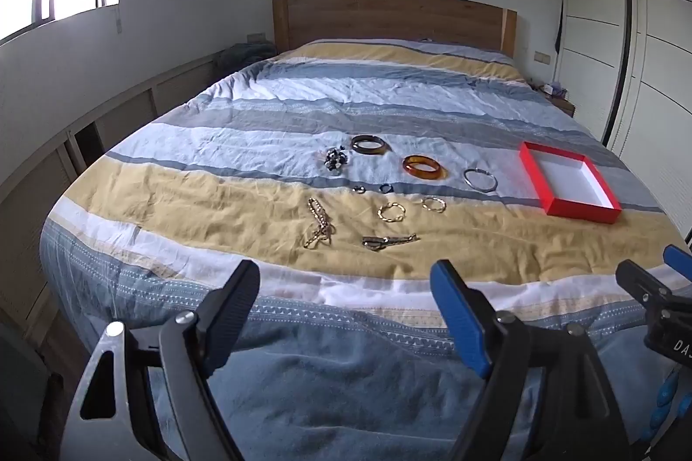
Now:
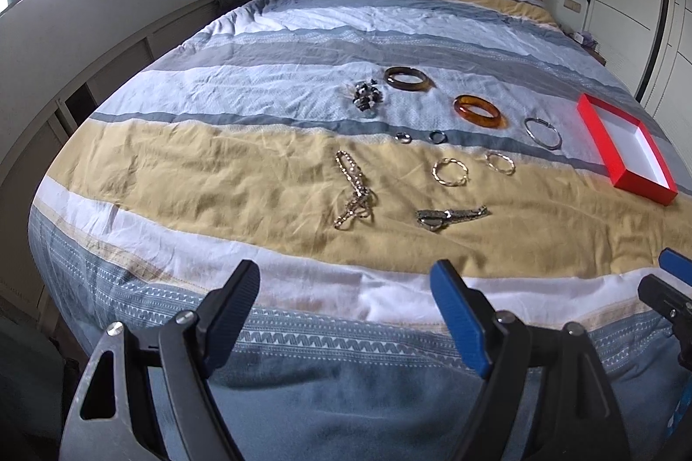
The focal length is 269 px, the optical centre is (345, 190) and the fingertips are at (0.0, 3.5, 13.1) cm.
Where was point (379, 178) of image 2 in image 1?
[337, 216]
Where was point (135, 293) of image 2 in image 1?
[156, 284]
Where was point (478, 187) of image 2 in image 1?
[411, 221]
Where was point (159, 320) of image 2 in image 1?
[175, 300]
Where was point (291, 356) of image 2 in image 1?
[267, 320]
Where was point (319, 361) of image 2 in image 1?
[285, 323]
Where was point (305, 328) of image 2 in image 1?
[278, 303]
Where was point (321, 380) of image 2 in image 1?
[286, 338]
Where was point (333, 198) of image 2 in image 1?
[304, 229]
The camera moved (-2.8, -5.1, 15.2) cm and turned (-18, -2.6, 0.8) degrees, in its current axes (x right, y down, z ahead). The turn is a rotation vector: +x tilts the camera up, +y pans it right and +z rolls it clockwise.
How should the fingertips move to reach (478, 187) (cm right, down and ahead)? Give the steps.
In image 1: (411, 221)
Lens distortion: too large to triangulate
Depth: about 25.7 cm
Right of the camera: about 13.9 cm
Down from the camera: about -0.4 cm
From the fingertips = (right, down, depth) - fingertips = (13.9, -0.4, 25.7) - (0.0, 3.5, 13.1) = (13.9, -3.9, 12.6) cm
Between the fingers? no
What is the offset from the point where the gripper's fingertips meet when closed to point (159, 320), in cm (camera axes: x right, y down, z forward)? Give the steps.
In image 1: (175, 300)
Lens distortion: significant, but it mostly cancels in the depth
With the camera's turn undone = (175, 300) rotated by (18, 2.6, -0.8) degrees = (204, 210)
Disparity in y = 210 - 320 = -110 px
Pixels from centre = 210 - 190 = 20 px
Depth = (focal length * move down - pixels from centre * move ahead) / disparity = (269 * (-5.1) - 20 * 15.2) / (-110) = (-1371.9 - 304) / (-110) = -1675.9 / (-110) = 15.2 cm
Right of the camera: about -14.4 cm
Down from the camera: about 10.0 cm
From the fingertips = (right, down, depth) - fingertips = (-14.4, 10.0, 15.2) - (0.0, 3.5, 13.1) = (-14.4, 6.5, 2.1) cm
Between the fingers? no
